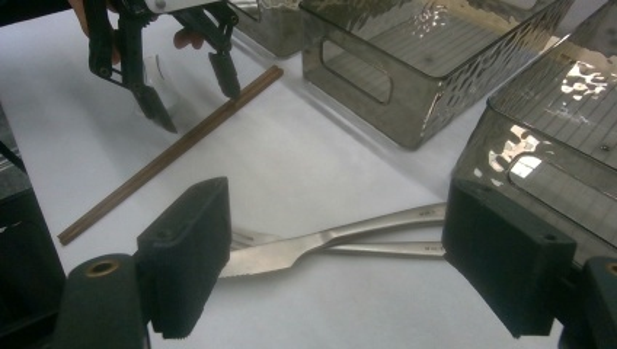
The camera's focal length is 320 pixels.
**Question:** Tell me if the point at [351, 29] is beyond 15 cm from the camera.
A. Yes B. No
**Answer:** A

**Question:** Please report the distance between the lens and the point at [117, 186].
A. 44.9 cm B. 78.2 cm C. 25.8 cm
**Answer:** C

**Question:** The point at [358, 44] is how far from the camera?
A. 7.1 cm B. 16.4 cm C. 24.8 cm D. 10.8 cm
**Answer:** C

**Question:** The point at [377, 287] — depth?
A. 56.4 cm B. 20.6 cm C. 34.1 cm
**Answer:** B

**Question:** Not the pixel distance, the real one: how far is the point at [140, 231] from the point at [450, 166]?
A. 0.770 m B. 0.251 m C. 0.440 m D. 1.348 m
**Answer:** B

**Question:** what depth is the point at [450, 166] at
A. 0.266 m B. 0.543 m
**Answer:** A

